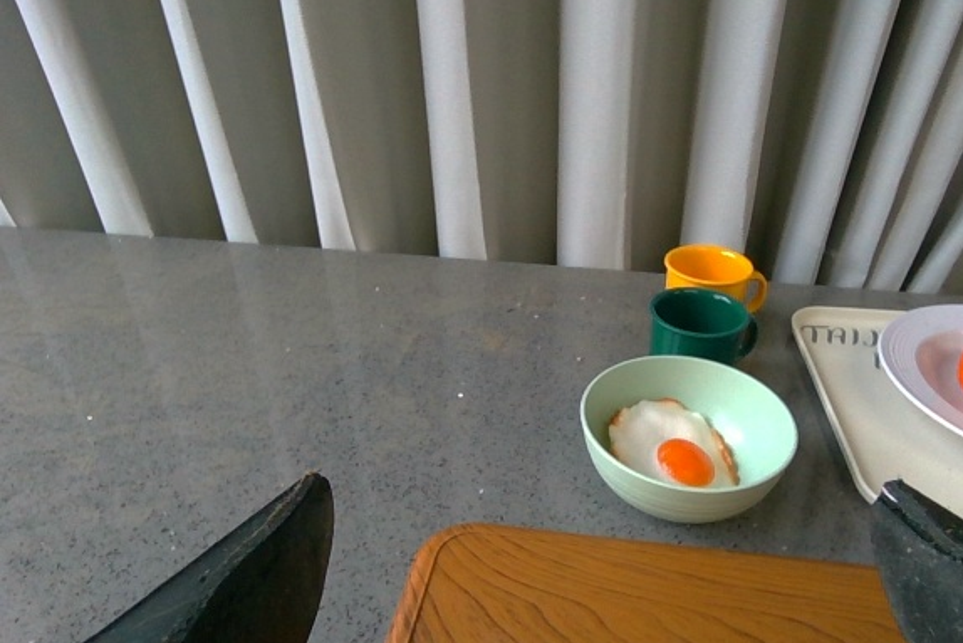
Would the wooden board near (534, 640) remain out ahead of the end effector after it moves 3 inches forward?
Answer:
yes
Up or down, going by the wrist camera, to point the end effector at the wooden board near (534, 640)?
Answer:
down
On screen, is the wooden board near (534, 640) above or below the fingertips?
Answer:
below
